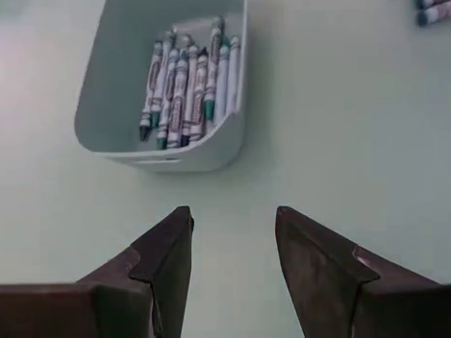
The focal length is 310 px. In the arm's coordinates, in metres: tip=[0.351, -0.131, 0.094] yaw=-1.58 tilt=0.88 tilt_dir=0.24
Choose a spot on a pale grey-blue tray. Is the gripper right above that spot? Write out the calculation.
Pale grey-blue tray: pixel (184, 156)
Going straight down, the gripper lands at: (265, 266)
Gap right in the picture ≈ -0.032 m
Gap up in the picture ≈ 0.052 m
Picture right, in the arm's axes = (cos(yaw), sin(yaw)) = (cos(-1.58), sin(-1.58)) = (-0.009, -1.000)
Picture up, in the arm's axes = (-sin(yaw), cos(yaw)) = (1.000, -0.009)
Move = gap right · picture right + gap up · picture up = -0.032 · (-0.009, -1.000) + 0.052 · (1.000, -0.009) = (0.052, 0.032) m
Target = tip + move = (0.351, -0.131) + (0.052, 0.032) = (0.403, -0.099) m
Distance to move = √(0.052² + 0.032²) = 0.061 m
Lined up (within 0.02 m)? 0.061 ≥ 0.02, so no
